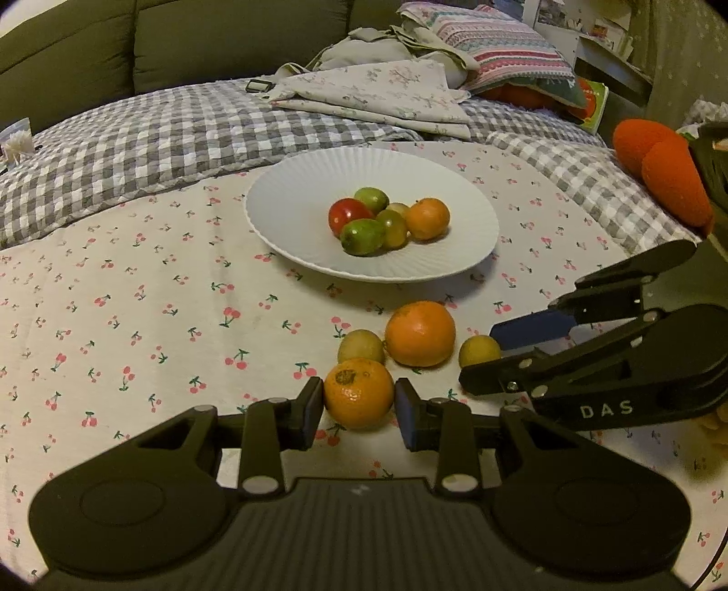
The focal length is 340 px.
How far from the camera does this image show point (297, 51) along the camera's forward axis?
66.6 centimetres

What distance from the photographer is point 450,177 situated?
0.319 metres

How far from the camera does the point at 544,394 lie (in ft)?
0.367

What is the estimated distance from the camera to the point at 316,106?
404mm

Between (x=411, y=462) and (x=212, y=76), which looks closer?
(x=411, y=462)

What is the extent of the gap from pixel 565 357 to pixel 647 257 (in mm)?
105

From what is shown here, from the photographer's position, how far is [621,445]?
16.7 centimetres

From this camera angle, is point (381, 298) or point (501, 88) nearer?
point (381, 298)

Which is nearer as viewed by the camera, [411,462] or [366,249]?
[411,462]

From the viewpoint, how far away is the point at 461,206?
0.980 feet

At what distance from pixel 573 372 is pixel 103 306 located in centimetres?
31.7

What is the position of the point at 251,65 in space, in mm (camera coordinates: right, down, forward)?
(-268, -594, 652)

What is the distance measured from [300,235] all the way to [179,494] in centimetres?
22.8

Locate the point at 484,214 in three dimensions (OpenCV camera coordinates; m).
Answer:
(0.110, -0.080, 0.277)

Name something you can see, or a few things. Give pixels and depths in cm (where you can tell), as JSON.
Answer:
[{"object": "tangerine", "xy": [359, 393], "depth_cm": 14.6}, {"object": "yellow-green fruit", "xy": [361, 347], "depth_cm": 19.3}, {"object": "white ribbed plate", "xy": [296, 227], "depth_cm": 26.6}, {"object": "orange plush toy", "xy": [660, 173]}, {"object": "grey checked blanket", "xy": [137, 137], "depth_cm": 32.6}]

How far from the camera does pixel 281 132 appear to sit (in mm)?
379

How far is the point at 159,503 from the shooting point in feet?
0.152

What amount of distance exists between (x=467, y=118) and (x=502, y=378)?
445 millimetres
